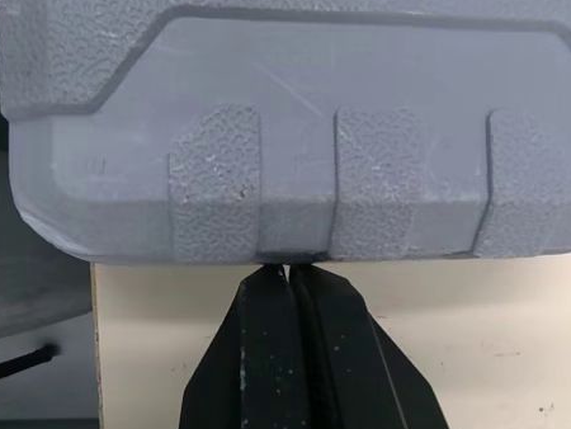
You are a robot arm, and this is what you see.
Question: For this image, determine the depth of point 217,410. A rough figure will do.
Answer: 6 cm.

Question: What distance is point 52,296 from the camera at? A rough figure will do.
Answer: 23 cm.

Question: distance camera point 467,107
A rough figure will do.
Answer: 8 cm.

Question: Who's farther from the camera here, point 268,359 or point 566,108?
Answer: Point 566,108.

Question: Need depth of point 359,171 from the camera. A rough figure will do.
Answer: 7 cm.

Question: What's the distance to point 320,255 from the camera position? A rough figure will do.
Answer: 8 cm.

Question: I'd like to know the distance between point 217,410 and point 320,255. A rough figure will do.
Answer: 3 cm.

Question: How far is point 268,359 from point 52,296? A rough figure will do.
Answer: 20 cm.

